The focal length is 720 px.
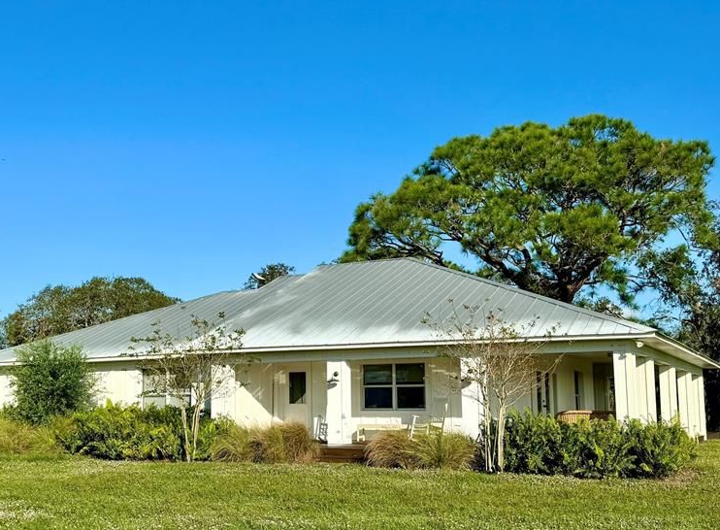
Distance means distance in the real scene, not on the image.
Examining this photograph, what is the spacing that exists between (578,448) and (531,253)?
1752cm

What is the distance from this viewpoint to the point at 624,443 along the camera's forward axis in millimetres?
12193

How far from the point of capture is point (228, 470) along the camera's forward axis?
42.2 ft

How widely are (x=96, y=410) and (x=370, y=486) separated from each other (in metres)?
8.95

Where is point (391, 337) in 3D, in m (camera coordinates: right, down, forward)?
(0.70, 1.63, 16.19)

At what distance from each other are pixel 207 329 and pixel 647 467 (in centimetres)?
1047

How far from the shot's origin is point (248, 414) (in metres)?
18.0

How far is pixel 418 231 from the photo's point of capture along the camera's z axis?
100 feet

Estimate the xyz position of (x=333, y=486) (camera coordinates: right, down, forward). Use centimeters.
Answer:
(-41, 338, 1084)

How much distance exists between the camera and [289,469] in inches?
516

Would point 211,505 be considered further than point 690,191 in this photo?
No

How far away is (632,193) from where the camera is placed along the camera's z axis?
2855 centimetres

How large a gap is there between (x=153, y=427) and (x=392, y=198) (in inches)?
698

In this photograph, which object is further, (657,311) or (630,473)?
(657,311)

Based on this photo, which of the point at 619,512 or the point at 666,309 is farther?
the point at 666,309

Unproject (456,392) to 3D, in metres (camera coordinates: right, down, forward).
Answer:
(2.31, 3.07, 17.30)

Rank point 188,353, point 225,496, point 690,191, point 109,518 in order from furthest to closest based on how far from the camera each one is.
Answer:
1. point 690,191
2. point 188,353
3. point 225,496
4. point 109,518

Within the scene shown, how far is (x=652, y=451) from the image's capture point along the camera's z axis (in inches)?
473

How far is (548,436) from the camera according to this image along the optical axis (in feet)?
41.2

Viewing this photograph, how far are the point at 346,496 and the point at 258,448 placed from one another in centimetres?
515

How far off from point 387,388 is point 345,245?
14964 millimetres

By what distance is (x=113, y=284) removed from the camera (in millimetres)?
40603

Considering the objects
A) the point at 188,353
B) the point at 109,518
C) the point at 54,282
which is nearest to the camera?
the point at 109,518
